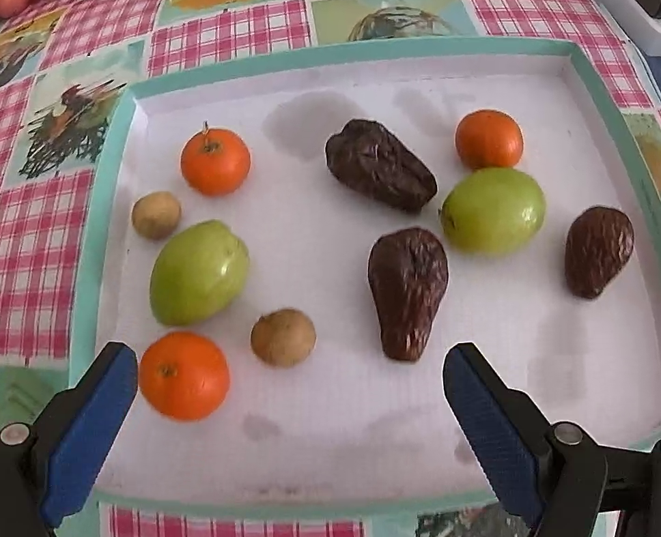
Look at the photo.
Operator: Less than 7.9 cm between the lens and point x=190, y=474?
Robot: no
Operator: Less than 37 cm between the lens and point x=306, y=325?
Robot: yes
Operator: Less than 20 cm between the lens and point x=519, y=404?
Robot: yes
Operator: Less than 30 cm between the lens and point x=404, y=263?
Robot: yes
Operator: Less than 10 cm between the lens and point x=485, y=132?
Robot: no
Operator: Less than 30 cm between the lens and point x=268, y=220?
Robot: yes
